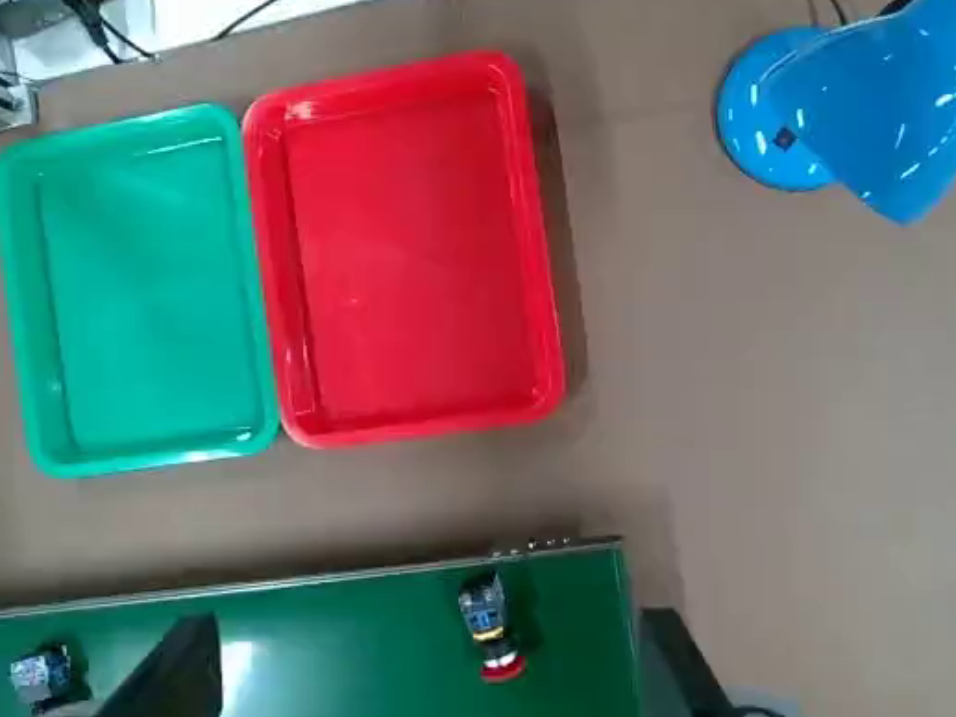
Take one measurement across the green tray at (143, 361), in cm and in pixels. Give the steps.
Physical size ~ 32.6 cm
Edges: (110, 125), (156, 464)
Size in the image = sqrt((156 - 110)**2 + (464 - 125)**2) = 342 px
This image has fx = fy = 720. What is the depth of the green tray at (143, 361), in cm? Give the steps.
Distance from the camera = focal length * physical size / size in the image = 720 * 32.6 / 342 = 68.6 cm
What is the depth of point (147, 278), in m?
0.707
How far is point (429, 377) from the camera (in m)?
0.670
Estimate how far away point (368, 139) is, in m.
0.674
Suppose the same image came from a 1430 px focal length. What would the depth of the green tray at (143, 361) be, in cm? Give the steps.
Distance from the camera = focal length * physical size / size in the image = 1430 * 32.6 / 342 = 136.3 cm
